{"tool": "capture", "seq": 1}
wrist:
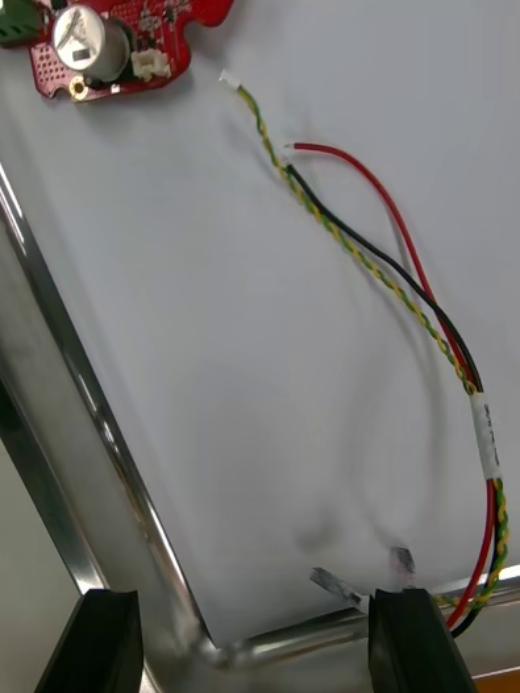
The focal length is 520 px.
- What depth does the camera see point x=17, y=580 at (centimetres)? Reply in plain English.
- It's 21.9 cm away.
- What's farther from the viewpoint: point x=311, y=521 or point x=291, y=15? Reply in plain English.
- Point x=311, y=521, by depth.
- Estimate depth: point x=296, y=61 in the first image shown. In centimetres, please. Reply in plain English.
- Looks like 15.6 cm.
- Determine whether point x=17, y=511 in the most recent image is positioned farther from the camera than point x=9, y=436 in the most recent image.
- Yep.
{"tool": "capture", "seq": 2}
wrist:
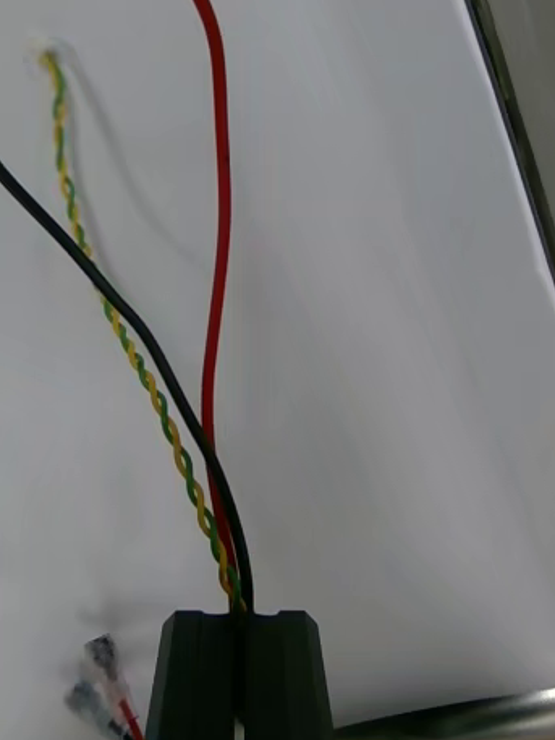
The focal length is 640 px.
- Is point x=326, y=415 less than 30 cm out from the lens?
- Yep.
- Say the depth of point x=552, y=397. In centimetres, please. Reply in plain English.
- I'd estimate 14.9 cm.
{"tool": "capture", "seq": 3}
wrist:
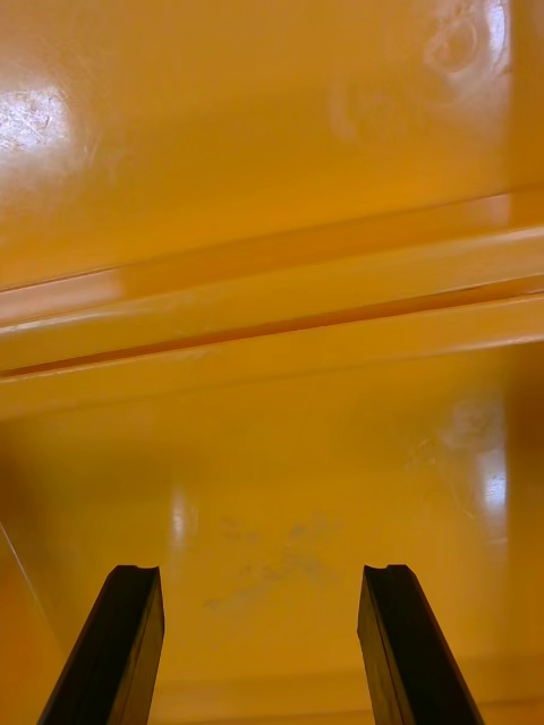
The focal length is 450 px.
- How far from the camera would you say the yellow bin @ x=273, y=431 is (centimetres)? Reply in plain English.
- 22.3 cm or so.
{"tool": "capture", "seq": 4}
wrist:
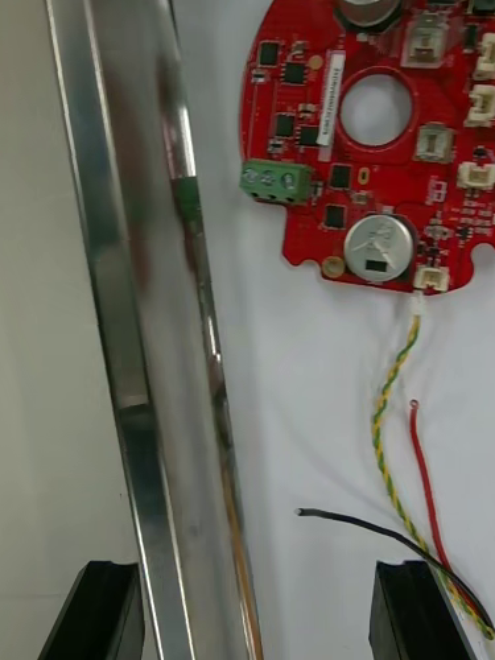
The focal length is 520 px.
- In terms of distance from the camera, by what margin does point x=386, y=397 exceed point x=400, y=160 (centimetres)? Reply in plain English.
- 2.2 cm more distance.
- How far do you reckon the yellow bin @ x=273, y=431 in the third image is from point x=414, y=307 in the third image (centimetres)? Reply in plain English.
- approx 11.0 cm
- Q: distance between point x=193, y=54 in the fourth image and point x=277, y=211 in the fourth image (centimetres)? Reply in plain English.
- Roughly 4.7 cm in a straight line.
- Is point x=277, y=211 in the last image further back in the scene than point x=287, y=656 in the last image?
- Nope.
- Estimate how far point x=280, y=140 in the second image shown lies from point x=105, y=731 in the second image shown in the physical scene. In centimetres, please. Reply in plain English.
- 17.4 cm or so.
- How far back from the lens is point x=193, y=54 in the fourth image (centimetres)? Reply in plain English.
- Approximately 13.9 cm.
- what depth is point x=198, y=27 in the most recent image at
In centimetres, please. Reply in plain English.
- Roughly 13.7 cm from the viewpoint.
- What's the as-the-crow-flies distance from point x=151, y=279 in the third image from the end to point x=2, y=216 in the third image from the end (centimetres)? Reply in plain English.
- Roughly 3.7 cm in a straight line.
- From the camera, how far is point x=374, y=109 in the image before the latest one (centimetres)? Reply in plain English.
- It's about 17.4 cm away.
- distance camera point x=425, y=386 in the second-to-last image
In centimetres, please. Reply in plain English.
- 21.3 cm, roughly.
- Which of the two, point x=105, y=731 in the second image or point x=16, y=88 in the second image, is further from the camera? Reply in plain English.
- I think point x=105, y=731 in the second image.
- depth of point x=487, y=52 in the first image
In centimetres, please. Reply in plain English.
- That's 15.3 cm.
